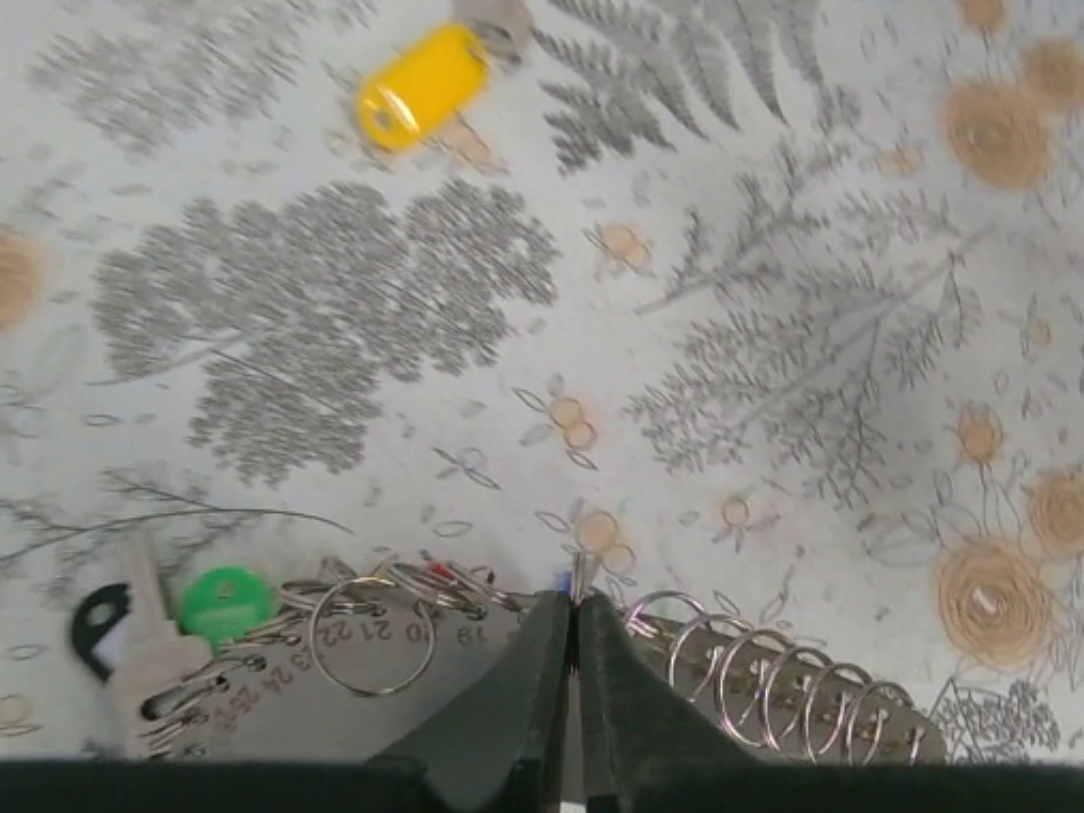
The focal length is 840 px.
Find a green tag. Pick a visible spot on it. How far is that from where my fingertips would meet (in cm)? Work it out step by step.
Where the fingertips would meet: at (570, 606), depth ≈ 14.9 cm
Green tag: at (227, 604), depth ≈ 21.4 cm
Forward = object depth - fingertip depth = 21.4 - 14.9 = 6.5 cm
Right of the fingertips ≈ -9.0 cm
Down from the fingertips ≈ 0.8 cm
Total distance = √(forward² + right² + down²) = √(6.5² + (-9.0)² + 0.8²) = 11.1 cm
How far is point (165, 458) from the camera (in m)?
0.222
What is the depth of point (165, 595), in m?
0.214
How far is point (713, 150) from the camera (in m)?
0.274
